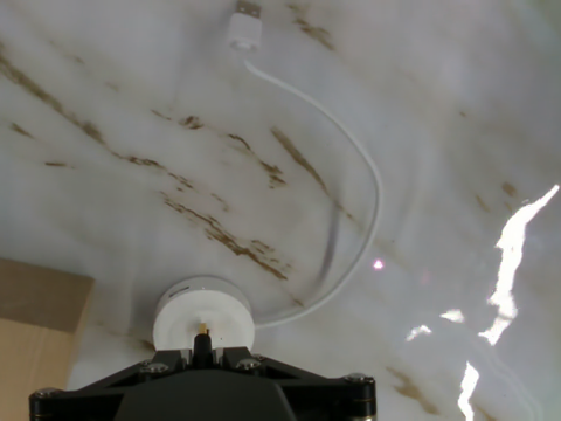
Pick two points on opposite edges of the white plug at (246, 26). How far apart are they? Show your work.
Actual size ≈ 1.5 cm
Edge pixels: (229, 24), (260, 28)
Size in pixels = √((260 − 229)² + (28 − 24)²) = 31 px
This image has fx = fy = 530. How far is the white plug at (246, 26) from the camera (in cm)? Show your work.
Depth = focal length × actual size / size in pixels = 530 × 1.5 / 31 = 25.6 cm
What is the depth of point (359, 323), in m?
0.331
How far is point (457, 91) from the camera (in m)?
0.283
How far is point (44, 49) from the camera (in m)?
0.266
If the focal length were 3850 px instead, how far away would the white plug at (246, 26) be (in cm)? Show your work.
Depth = focal length × actual size / size in pixels = 3850 × 1.5 / 31 = 186.3 cm
